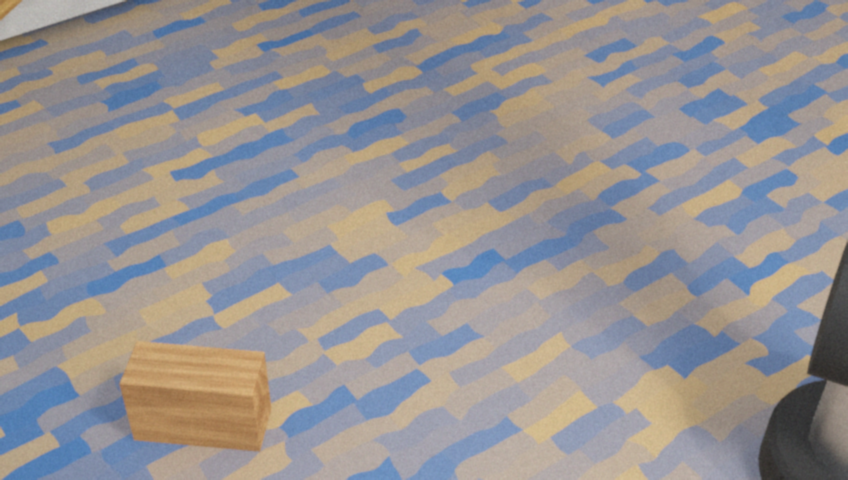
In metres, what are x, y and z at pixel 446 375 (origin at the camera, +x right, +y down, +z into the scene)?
(0.015, 0.092, 0.756)

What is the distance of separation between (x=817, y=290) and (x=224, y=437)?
0.439 meters

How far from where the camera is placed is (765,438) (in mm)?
687

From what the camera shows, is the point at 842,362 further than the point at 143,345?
No

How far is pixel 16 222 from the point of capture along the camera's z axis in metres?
0.868

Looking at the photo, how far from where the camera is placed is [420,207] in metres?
0.886

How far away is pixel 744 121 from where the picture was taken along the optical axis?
0.977m

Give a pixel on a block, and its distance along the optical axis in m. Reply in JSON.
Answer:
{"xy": [197, 395], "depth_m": 0.675}

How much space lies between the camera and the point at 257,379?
2.236 ft

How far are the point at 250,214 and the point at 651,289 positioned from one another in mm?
313

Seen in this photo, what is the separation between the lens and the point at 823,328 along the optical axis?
1.932 ft

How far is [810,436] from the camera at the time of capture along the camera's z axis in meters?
0.672

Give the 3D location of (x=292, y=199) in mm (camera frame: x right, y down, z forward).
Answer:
(-105, -32, 892)

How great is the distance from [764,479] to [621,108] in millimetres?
404

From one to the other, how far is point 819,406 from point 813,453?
0.094 feet

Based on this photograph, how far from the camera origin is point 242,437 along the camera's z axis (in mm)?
698

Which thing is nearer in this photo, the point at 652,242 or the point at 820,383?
the point at 820,383

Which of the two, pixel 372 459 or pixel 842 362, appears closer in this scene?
pixel 842 362
